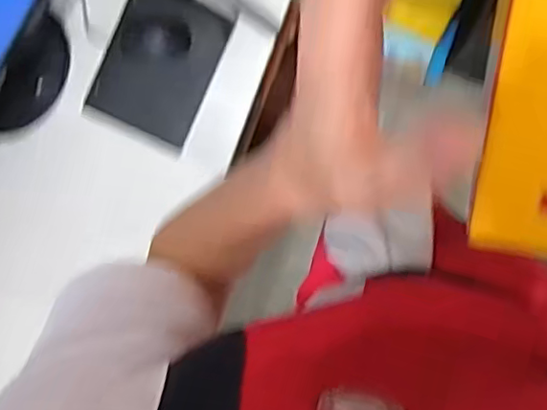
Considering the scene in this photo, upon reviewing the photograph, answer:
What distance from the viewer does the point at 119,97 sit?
837 mm

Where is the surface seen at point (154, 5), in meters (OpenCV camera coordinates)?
(-0.156, -0.269, 0.790)

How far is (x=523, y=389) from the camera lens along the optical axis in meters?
0.369

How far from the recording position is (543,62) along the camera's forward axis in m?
0.203

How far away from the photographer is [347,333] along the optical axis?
0.387 m

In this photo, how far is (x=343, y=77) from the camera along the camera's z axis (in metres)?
0.197

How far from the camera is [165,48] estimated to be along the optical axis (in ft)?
2.668

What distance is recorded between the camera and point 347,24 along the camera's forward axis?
0.185m

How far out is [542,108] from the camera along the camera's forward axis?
0.219 meters

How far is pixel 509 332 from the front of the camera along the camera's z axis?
0.441 meters
